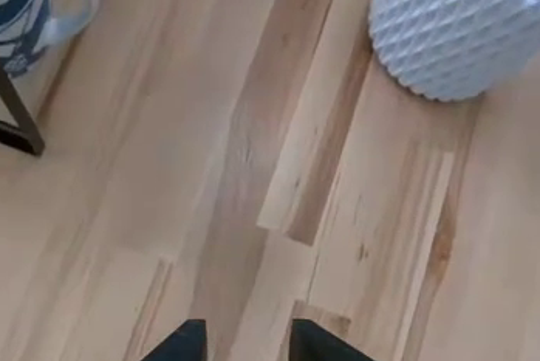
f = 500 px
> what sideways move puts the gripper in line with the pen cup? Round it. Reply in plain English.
Roughly 15 cm right.
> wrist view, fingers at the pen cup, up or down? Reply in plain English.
That's a move up.
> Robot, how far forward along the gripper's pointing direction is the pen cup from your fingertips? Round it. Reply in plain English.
Approximately 25 cm.
